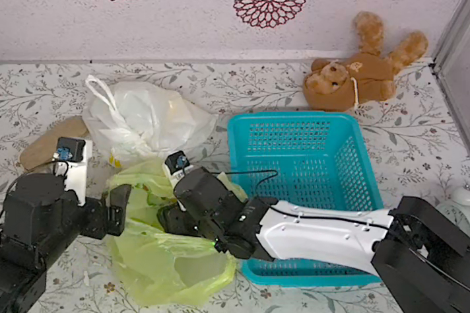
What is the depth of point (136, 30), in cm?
120.7
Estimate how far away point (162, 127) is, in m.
1.00
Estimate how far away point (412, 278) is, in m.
0.47
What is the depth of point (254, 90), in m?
1.19
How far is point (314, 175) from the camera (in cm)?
103.6
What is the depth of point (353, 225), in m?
0.55
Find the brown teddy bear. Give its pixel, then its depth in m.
(331, 87), 1.075 m
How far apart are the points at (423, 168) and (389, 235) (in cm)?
60.9
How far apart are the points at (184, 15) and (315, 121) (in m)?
0.40
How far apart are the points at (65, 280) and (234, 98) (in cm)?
55.0
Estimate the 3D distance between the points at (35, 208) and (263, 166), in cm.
60.1
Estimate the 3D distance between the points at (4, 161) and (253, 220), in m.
0.62
